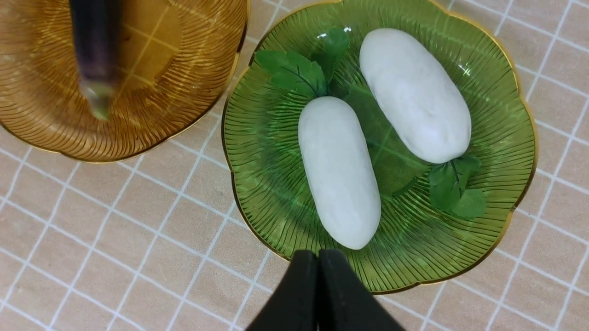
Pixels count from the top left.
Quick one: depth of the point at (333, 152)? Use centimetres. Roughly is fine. 33
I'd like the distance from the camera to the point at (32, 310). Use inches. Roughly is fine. 15
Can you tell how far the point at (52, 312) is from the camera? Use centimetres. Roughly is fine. 37
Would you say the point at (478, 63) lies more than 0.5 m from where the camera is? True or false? false
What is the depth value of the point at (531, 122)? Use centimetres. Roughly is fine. 33
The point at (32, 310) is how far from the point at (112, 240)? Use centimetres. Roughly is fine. 9
